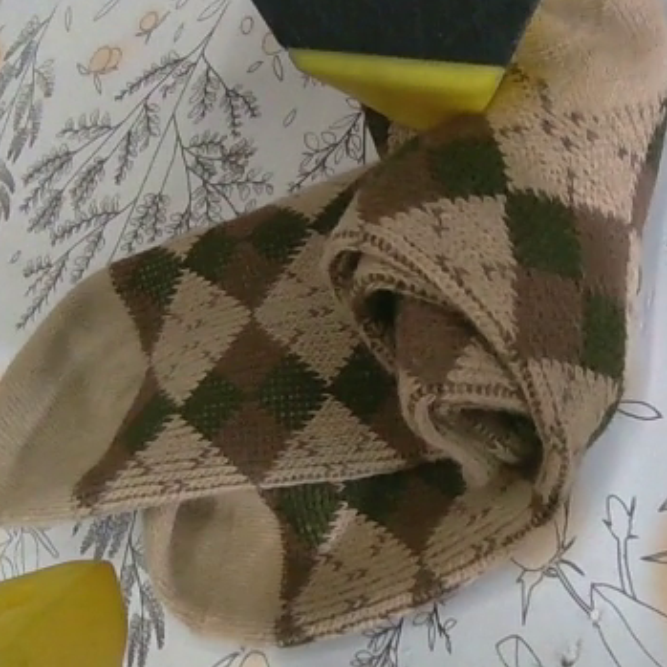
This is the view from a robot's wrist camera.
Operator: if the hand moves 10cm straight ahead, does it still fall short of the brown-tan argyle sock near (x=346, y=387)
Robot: no
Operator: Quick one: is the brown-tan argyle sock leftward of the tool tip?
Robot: yes
